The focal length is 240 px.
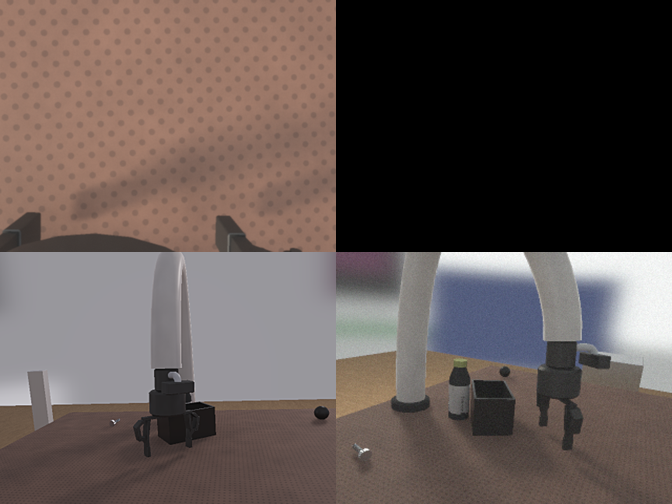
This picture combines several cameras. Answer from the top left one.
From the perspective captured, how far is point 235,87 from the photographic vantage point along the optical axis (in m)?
0.160

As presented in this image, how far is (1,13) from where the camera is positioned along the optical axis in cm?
14.2

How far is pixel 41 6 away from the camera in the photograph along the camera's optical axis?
144 millimetres

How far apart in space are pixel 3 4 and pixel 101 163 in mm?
112

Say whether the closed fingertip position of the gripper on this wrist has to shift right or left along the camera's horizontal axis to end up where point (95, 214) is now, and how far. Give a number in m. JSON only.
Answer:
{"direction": "left", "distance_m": 0.023}

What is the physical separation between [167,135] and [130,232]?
0.213ft

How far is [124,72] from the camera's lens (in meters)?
0.151

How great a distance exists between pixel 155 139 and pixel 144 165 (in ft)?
0.058

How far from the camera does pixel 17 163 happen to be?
144 millimetres

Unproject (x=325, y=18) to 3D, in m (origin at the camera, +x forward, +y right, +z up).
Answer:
(0.167, 0.103, 0.071)

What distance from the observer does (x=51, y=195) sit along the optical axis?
0.146 metres

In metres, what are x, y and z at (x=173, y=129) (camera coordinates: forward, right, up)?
(0.155, 0.003, -0.002)

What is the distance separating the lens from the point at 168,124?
0.508 feet

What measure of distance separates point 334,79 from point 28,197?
0.692ft

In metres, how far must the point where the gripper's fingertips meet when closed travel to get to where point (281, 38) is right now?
0.152

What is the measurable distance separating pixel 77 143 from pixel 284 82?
0.139 metres

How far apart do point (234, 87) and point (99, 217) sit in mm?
119

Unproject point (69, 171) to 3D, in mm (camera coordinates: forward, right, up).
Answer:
(148, -61, -28)

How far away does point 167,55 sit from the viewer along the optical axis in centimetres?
15.4

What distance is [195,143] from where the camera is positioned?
157mm
